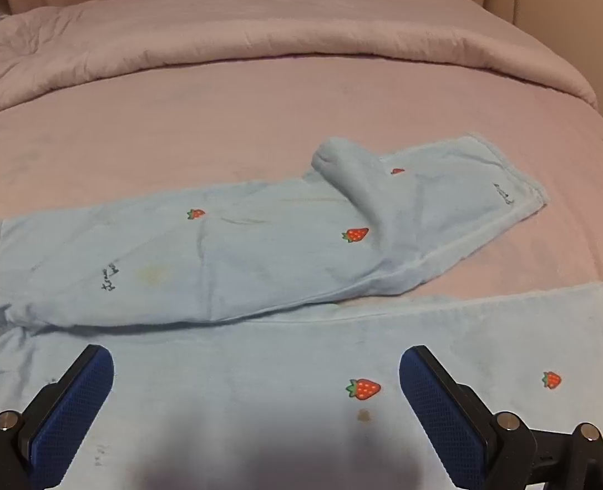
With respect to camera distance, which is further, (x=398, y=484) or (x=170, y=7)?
(x=170, y=7)

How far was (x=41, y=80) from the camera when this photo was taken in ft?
2.015

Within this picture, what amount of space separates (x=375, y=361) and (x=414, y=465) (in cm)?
8.2

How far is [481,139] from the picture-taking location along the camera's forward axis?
411mm

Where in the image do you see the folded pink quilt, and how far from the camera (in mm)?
(259, 30), 581 mm

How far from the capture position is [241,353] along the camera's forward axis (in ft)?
0.785

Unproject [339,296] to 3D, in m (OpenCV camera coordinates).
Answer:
(0.030, 0.039, 0.265)

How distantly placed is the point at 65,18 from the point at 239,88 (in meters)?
0.886

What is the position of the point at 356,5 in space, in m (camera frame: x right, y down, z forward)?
(0.142, -0.535, 0.633)

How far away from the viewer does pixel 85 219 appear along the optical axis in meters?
0.296

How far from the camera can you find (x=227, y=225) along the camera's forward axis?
29.6 cm

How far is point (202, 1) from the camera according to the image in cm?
74.4

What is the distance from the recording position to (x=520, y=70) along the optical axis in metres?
0.510

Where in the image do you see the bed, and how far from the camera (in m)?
(147, 146), 0.425 m

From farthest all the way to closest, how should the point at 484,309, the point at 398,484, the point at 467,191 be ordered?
the point at 467,191, the point at 484,309, the point at 398,484

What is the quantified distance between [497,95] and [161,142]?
0.563 metres

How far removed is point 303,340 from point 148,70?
683 mm

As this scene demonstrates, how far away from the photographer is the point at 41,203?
0.367 meters

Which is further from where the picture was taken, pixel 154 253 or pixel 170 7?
pixel 170 7
